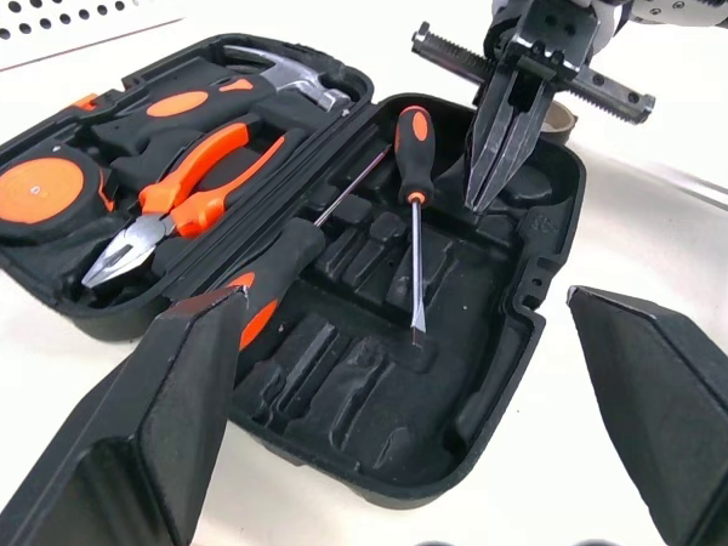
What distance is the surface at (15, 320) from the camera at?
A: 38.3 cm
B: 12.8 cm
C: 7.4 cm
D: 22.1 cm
D: 22.1 cm

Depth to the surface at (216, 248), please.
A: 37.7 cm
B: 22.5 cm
B: 22.5 cm

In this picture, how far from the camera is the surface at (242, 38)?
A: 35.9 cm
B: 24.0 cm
A: 35.9 cm

